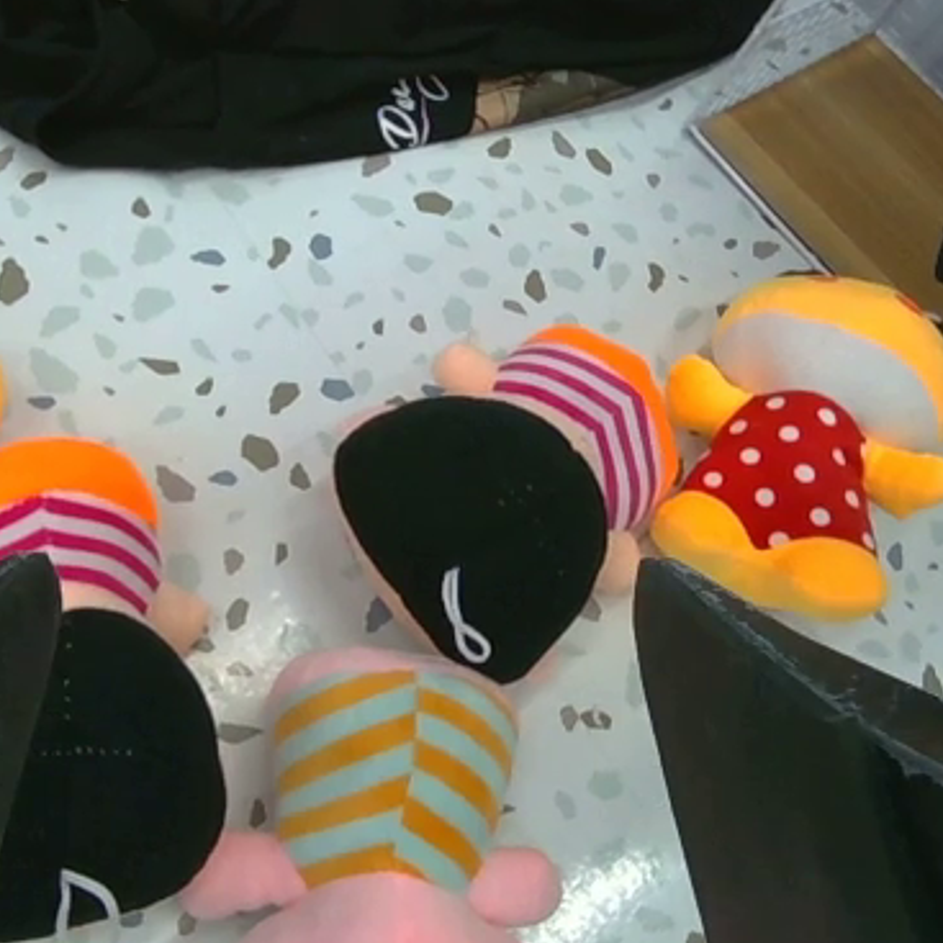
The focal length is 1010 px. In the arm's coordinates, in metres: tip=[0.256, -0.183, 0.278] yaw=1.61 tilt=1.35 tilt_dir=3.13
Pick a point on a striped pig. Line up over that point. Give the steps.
Striped pig: at (396, 895)
Where the gripper would land: (230, 797)
Gap right in the image ≈ 0.052 m
Gap up in the image ≈ -0.031 m
Image right, in the arm's axes = (cos(yaw), sin(yaw)) = (cos(1.61), sin(1.61)) = (-0.039, 0.999)
Image up, in the arm's axes = (-sin(yaw), cos(yaw)) = (-0.999, -0.039)
Move = gap right × image right + gap up × image up = 0.052 × (-0.039, 0.999) + (-0.031) × (-0.999, -0.039) = (0.029, 0.053) m
Target = tip + move = (0.256, -0.183) + (0.029, 0.053) = (0.285, -0.130) m
Length of the move = √(0.029² + 0.053²) = 0.060 m
Lined up before the move (within 0.02 m)? 0.060 ≥ 0.02, so no
